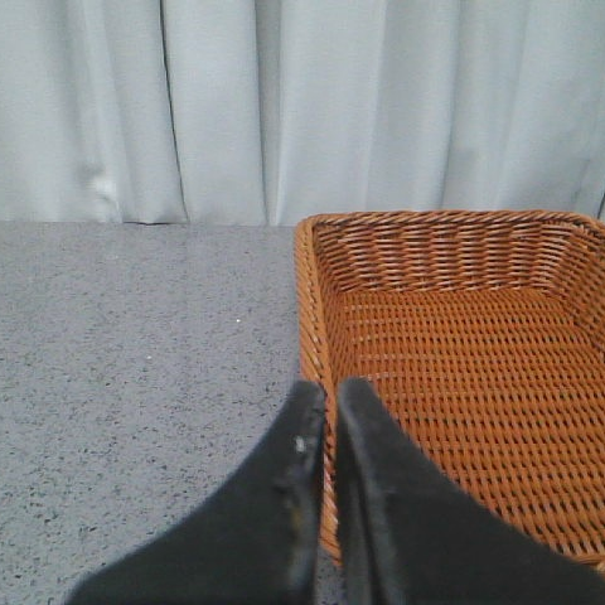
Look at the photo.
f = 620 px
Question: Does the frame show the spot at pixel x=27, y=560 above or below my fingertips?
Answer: In the frame, the spot at pixel x=27, y=560 is below the fingertips.

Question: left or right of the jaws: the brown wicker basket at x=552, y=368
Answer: Right for the brown wicker basket at x=552, y=368.

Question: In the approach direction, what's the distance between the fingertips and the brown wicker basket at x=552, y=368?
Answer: Approx. 10.0 in.

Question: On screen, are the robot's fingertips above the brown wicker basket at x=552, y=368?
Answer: No.

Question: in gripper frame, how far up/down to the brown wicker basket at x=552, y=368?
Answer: Shift 4.8 in down.

